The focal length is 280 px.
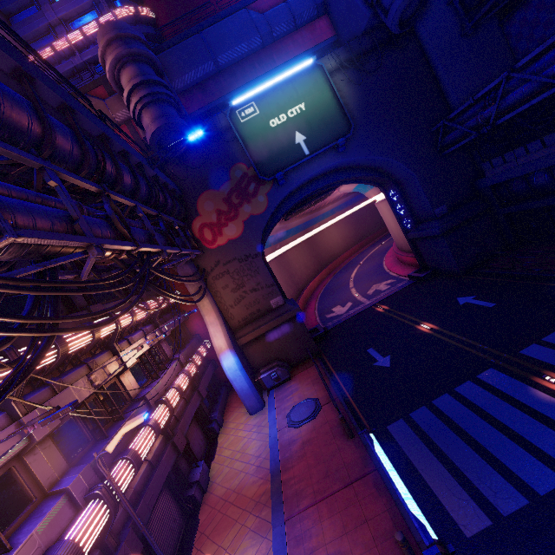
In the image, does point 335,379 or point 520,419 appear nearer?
point 520,419

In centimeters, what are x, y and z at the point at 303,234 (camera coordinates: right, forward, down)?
(469, 4922, -761)

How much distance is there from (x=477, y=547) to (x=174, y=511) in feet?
35.7

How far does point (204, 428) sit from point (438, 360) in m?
13.9

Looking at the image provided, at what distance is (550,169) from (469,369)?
13.3 metres

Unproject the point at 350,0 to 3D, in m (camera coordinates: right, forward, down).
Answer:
(4.96, 18.78, -18.75)

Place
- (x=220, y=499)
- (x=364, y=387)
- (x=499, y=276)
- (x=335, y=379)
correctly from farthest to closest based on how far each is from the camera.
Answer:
(x=499, y=276) > (x=335, y=379) > (x=364, y=387) > (x=220, y=499)

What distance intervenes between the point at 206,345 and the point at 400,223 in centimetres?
2036

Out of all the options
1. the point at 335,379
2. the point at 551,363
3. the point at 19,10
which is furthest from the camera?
the point at 19,10

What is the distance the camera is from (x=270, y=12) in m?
21.0

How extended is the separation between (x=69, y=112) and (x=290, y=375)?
17.5m

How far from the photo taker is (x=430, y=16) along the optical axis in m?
19.0

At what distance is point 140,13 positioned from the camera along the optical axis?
28281mm

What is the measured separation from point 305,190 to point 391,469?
767 inches

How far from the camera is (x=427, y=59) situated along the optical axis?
20.4 m

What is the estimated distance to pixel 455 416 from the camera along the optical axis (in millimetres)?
10227

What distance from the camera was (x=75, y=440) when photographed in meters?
9.33

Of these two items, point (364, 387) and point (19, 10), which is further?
point (19, 10)

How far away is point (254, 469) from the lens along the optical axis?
12.8 m

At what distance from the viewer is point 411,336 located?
1694 centimetres

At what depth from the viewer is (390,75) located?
20.3 m

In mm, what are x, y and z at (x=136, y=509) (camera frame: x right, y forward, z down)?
(-4749, 9352, 7817)

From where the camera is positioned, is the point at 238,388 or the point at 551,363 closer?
the point at 551,363
